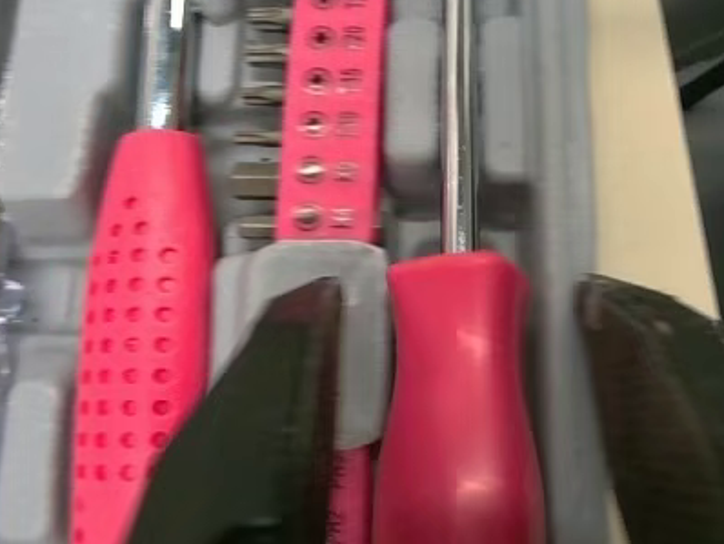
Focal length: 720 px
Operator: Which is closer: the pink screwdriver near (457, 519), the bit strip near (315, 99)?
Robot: pink screwdriver
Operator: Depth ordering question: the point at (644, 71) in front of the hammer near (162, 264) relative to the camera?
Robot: No
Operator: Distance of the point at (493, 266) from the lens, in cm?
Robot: 10
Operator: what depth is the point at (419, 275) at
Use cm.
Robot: 10
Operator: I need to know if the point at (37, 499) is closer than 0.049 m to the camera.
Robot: No
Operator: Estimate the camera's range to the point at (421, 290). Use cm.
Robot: 10
